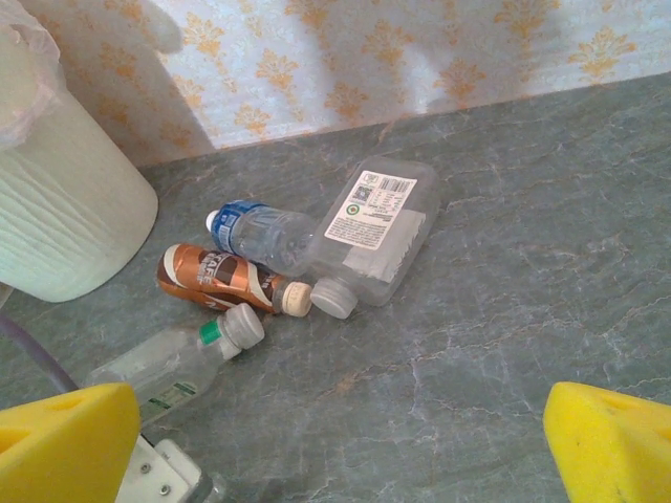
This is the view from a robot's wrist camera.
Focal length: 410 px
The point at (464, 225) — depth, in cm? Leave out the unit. 40.1
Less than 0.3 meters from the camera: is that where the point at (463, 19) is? No
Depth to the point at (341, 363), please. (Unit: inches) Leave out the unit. 14.2
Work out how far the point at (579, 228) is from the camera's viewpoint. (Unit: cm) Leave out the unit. 35.9
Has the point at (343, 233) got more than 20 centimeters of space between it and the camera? Yes
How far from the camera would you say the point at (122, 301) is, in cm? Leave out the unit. 50.7
